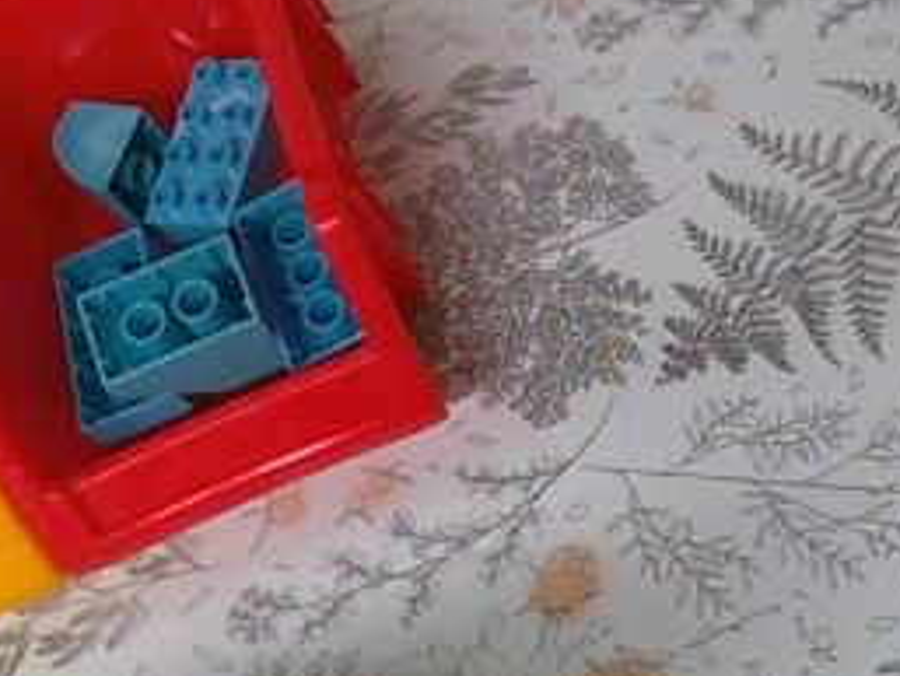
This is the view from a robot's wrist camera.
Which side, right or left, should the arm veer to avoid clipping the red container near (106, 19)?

right

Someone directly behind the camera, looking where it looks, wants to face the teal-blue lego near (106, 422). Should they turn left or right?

left

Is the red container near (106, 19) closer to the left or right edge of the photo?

left

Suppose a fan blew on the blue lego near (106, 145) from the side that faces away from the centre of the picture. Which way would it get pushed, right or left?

right

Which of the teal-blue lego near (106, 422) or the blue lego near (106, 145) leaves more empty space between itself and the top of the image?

the teal-blue lego

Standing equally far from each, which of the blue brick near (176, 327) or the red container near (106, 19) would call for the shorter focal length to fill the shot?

the red container

